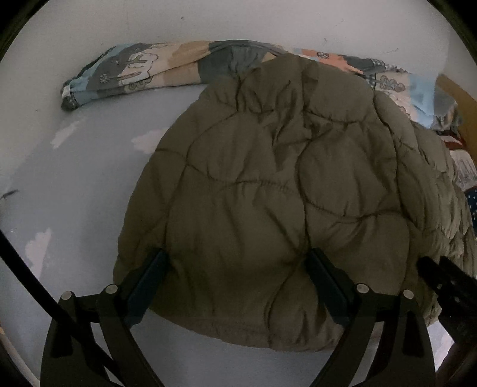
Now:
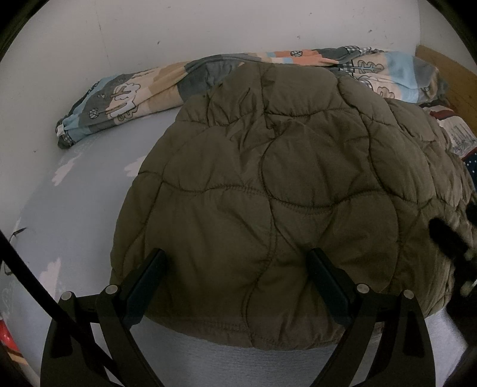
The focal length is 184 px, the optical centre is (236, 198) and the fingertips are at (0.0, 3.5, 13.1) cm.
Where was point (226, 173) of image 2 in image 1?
[261, 168]
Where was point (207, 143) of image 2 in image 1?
[240, 131]
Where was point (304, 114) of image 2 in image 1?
[342, 121]
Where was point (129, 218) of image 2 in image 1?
[146, 201]
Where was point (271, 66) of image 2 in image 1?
[312, 63]
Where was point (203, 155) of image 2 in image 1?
[236, 143]
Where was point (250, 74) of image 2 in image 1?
[291, 67]
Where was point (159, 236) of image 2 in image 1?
[184, 227]
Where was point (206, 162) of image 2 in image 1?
[240, 151]
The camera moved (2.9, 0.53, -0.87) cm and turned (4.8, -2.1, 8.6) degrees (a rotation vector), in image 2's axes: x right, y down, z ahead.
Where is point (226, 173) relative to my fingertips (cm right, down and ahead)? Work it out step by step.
Match in image 1: (261, 168)
Lens distortion: small
With the camera's turn undone = (261, 168) rotated by (-4.8, 2.1, -8.6) degrees = (264, 180)
Shift in x = 264 - 226 = 38 px
Pixels from centre = 264 - 236 = 28 px
Depth = (focal length * move right - pixels from centre * move ahead) / shift = (184 * 2.9 - 28 * (-0.87)) / 38 = (533.6 - (-24.36)) / 38 = 557.96 / 38 = 14.7 cm
Right of the camera = (x - centre x) * depth / focal length = (226 - 236) * 14.7 / 184 = -0.8 cm
Down from the camera = (y - centre y) * depth / focal length = (173 - 198) * 14.7 / 184 = -2.0 cm
Offset = (right, down, depth) - fingertips = (-0.8, -2.0, 14.7) - (0.0, 3.5, 13.1) = (-0.8, -5.5, 1.6) cm
Would the fingertips close on that exact spot? no
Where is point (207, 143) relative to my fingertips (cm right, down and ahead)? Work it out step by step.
Match in image 1: (240, 131)
Lens distortion: small
With the camera's turn undone = (240, 131) rotated by (-4.8, 2.1, -8.6) degrees = (238, 148)
Shift in x = 238 - 207 = 31 px
Pixels from centre = 238 - 236 = 2 px
Depth = (focal length * move right - pixels from centre * move ahead) / shift = (184 * 2.9 - 2 * (-0.87)) / 31 = (533.6 - (-1.74)) / 31 = 535.34 / 31 = 17.3 cm
Right of the camera: about -2.9 cm
Down from the camera: about -5.4 cm
Offset = (right, down, depth) - fingertips = (-2.9, -5.4, 17.3) - (0.0, 3.5, 13.1) = (-2.9, -8.9, 4.2) cm
Would the fingertips close on that exact spot? no
